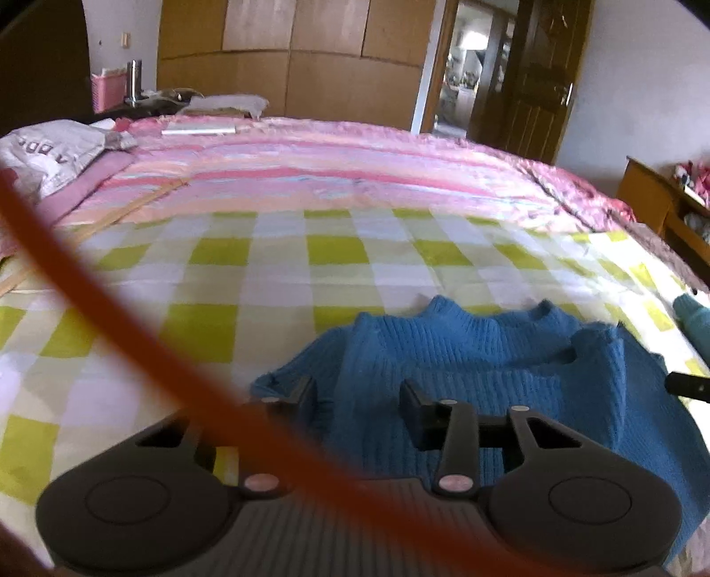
estimated depth of the blue sweater at (479, 355): 222 millimetres.
front-most of the spot at pixel (492, 361), the spot at pixel (602, 207): The spot at pixel (492, 361).
the spot at pixel (351, 456) depth value: 139 millimetres.
the spot at pixel (605, 178) range from camera: 1645 millimetres.
farther one between the spot at pixel (616, 176) and the spot at pixel (376, 201): The spot at pixel (616, 176).
the spot at pixel (546, 467) observed depth: 58 millimetres.
